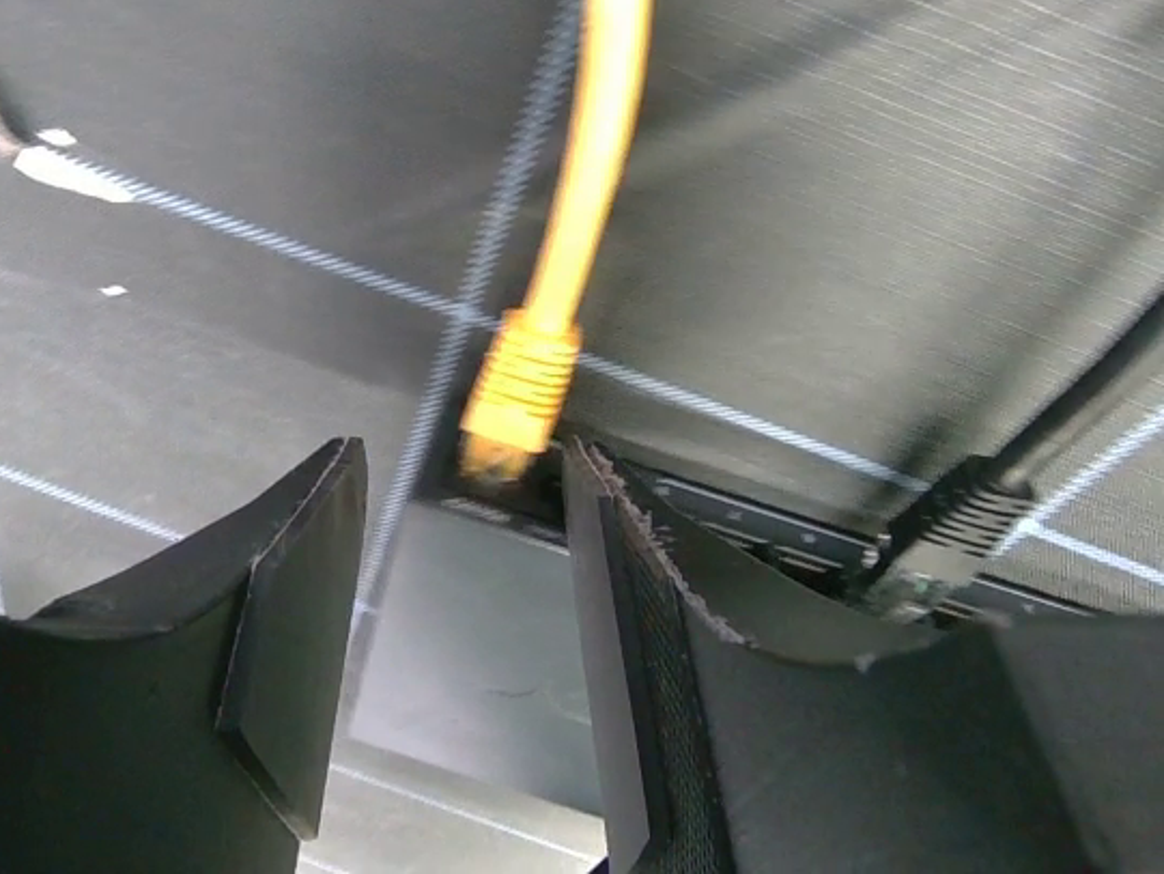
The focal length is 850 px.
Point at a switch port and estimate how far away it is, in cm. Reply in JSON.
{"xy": [541, 491], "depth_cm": 15.1}
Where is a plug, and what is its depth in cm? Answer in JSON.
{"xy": [521, 392], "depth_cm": 13.4}
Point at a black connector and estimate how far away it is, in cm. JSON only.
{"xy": [960, 509], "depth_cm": 13.2}
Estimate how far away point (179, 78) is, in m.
0.13
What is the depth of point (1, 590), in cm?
26.0
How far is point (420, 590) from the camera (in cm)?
16.3
